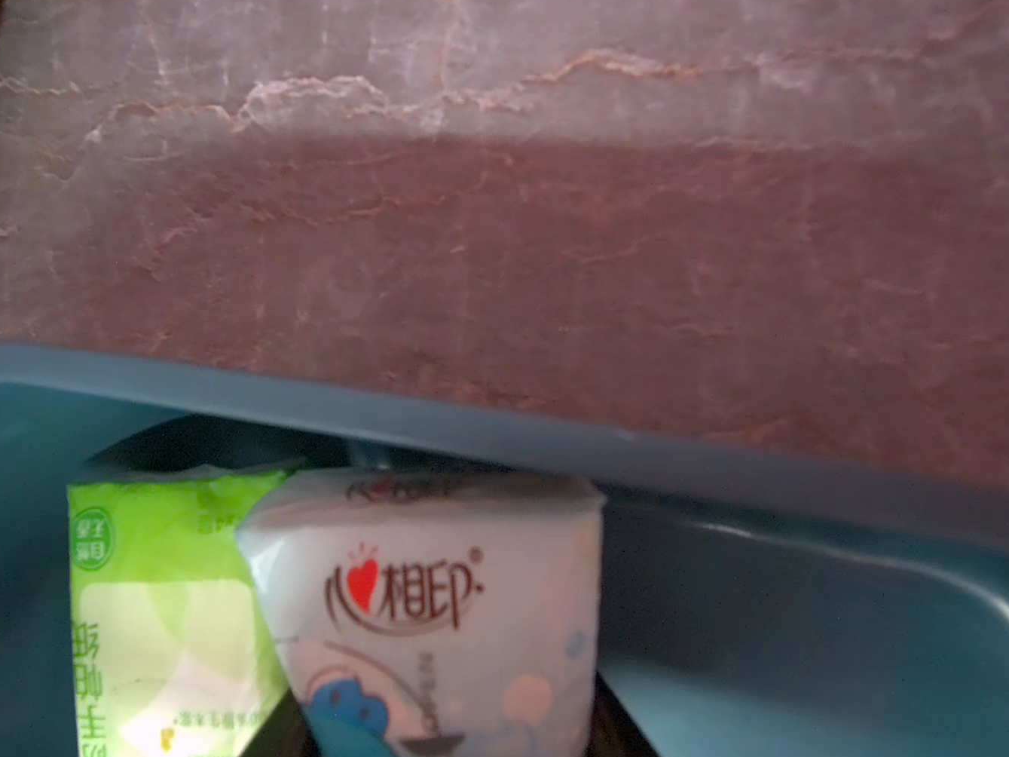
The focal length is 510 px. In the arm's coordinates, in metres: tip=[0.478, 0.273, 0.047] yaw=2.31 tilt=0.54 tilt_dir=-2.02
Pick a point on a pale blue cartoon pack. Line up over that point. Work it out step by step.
Pale blue cartoon pack: pixel (431, 632)
Spot straight below the gripper: (443, 698)
Offset right in the image ~ 0.004 m
Offset up in the image ~ 0.022 m
Image right, in the arm's axes = (cos(yaw), sin(yaw)) = (cos(2.31), sin(2.31)) = (-0.674, 0.739)
Image up, in the arm's axes = (-sin(yaw), cos(yaw)) = (-0.739, -0.674)
Move = offset right * image right + offset up * image up = 0.004 * (-0.674, 0.739) + 0.022 * (-0.739, -0.674) = (-0.019, -0.012) m
Target = tip + move = (0.478, 0.273) + (-0.019, -0.012) = (0.459, 0.261) m
Length of the move = sqrt((-0.019)**2 + (-0.012)**2) = 0.022 m
Lined up already (within 0.02 m)? 0.022 >= 0.02, so no
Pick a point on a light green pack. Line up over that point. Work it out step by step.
Light green pack: pixel (149, 632)
Spot straight below the gripper: (443, 698)
Offset right in the image ~ -0.060 m
Offset up in the image ~ 0.009 m
Image right, in the arm's axes = (cos(yaw), sin(yaw)) = (cos(2.31), sin(2.31)) = (-0.674, 0.739)
Image up, in the arm's axes = (-sin(yaw), cos(yaw)) = (-0.739, -0.674)
Move = offset right * image right + offset up * image up = -0.060 * (-0.674, 0.739) + 0.009 * (-0.739, -0.674) = (0.034, -0.050) m
Target = tip + move = (0.478, 0.273) + (0.034, -0.050) = (0.512, 0.223) m
Length of the move = sqrt(0.034**2 + (-0.050)**2) = 0.060 m
Lined up already (within 0.02 m)? 0.060 >= 0.02, so no
